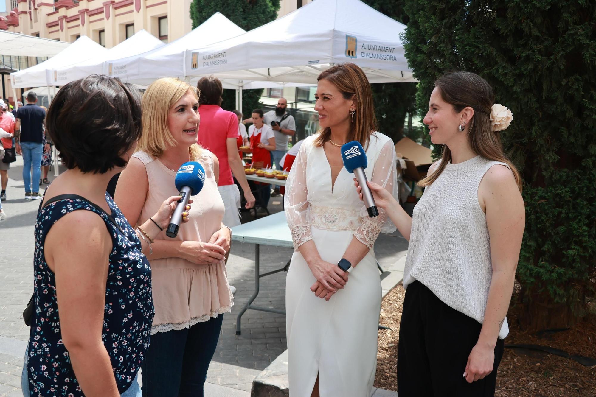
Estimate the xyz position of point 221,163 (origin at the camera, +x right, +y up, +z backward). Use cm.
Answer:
(-84, 38, -573)

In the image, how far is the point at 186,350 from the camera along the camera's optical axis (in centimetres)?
253

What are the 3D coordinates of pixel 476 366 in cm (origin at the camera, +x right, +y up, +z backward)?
(70, -66, -204)

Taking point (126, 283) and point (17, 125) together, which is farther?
point (17, 125)

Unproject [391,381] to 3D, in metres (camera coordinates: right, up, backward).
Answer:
(0.61, -1.19, -3.39)

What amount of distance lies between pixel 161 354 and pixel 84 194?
1.13 m

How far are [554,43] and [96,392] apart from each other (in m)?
3.10

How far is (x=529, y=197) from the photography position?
11.1ft

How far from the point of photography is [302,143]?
9.66ft

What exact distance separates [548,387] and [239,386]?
2051 mm

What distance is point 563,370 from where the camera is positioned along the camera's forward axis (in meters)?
3.39

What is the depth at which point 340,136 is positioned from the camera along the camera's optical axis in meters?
2.79

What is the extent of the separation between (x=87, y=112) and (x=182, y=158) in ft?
3.54

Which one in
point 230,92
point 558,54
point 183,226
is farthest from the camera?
point 230,92

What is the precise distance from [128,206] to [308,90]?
20317 millimetres

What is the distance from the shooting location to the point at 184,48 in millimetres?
8977

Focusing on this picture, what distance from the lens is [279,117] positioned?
12.0 meters

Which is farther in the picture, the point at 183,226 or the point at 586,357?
the point at 586,357

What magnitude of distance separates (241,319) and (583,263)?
302 cm

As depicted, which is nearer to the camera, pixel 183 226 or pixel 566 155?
pixel 183 226

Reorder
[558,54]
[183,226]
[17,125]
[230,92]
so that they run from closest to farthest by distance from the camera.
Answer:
[183,226], [558,54], [17,125], [230,92]

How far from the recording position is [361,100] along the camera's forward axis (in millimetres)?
2725

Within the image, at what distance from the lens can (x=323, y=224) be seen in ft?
8.89
